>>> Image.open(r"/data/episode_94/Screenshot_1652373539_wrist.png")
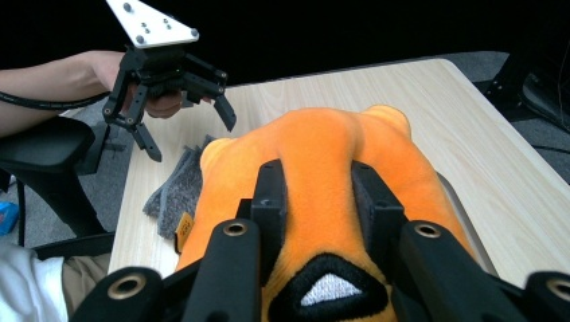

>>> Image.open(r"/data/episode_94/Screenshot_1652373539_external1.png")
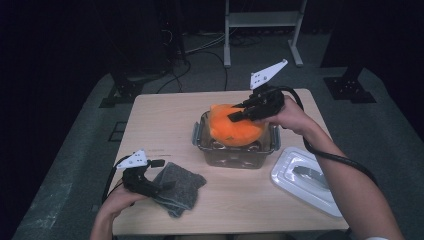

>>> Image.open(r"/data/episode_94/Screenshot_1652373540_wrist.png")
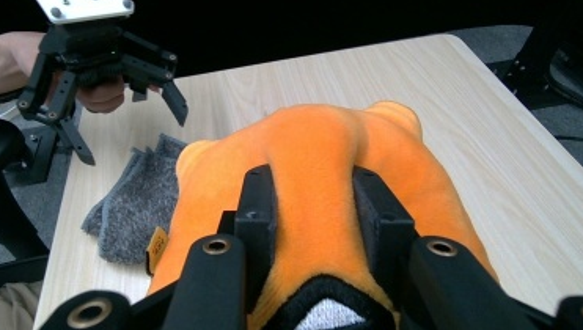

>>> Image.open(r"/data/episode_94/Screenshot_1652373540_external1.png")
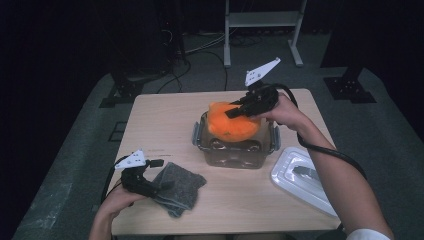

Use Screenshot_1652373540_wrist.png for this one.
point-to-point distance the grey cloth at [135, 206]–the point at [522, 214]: 399 millimeters.
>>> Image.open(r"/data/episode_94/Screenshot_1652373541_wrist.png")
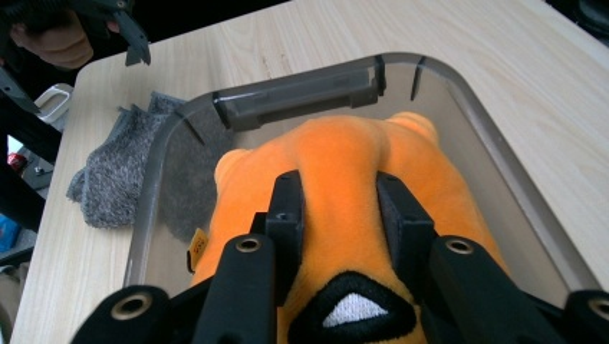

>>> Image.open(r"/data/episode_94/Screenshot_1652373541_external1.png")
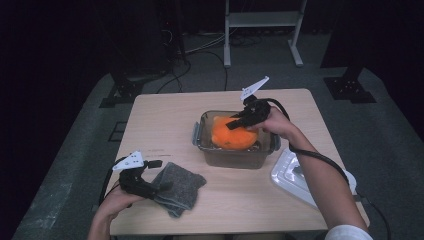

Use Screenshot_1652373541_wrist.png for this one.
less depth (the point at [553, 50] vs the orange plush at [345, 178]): The orange plush at [345, 178].
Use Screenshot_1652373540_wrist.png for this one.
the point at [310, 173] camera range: 101 millimeters.
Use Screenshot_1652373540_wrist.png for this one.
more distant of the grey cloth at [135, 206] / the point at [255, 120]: The point at [255, 120].
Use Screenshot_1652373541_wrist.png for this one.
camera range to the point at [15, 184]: 450 millimeters.
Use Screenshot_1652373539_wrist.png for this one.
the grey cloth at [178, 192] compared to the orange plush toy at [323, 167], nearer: The orange plush toy.
